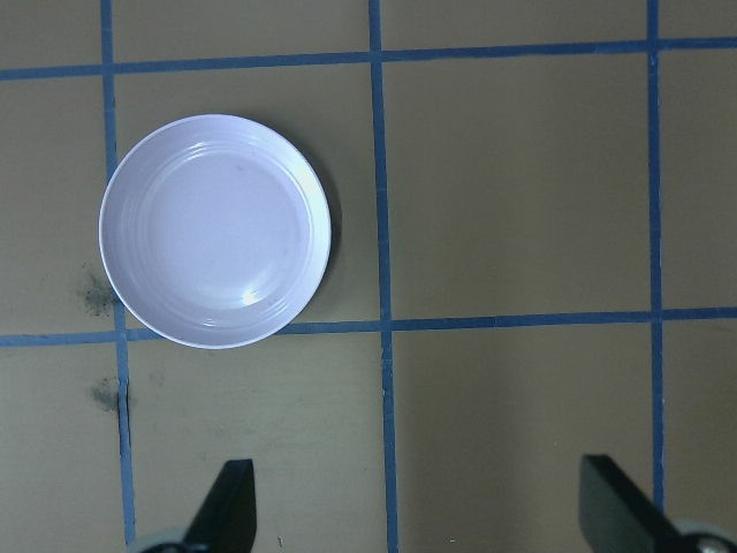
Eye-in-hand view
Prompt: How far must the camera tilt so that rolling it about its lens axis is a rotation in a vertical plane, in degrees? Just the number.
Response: 87

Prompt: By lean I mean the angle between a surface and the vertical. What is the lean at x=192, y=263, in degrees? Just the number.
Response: 88

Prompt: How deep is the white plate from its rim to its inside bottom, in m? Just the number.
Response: 0.022

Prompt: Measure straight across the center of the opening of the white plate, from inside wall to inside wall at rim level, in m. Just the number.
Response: 0.186

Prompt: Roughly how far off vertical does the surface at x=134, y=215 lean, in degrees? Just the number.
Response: 61

